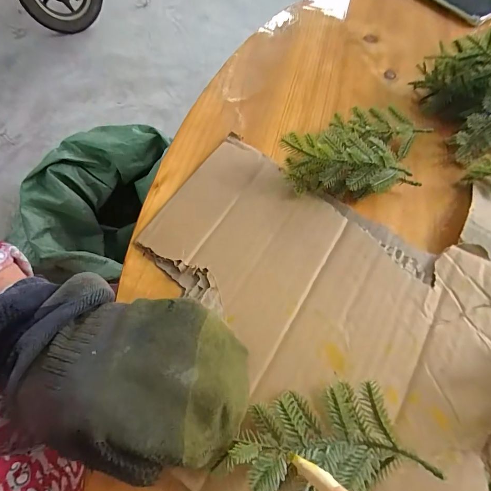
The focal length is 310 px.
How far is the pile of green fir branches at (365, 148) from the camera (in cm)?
28.1
